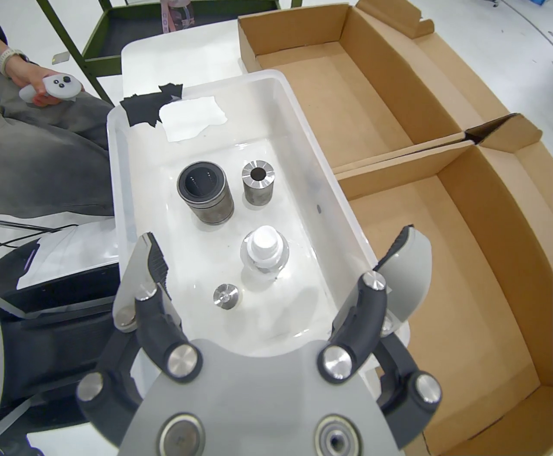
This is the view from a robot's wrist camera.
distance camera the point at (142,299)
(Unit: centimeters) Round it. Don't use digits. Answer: eight centimetres
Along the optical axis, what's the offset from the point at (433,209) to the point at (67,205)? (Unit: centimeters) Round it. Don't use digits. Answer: nineteen centimetres
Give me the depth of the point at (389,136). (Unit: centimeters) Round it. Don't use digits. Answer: thirty-two centimetres
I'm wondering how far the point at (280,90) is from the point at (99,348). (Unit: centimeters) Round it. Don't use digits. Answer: sixty-eight centimetres
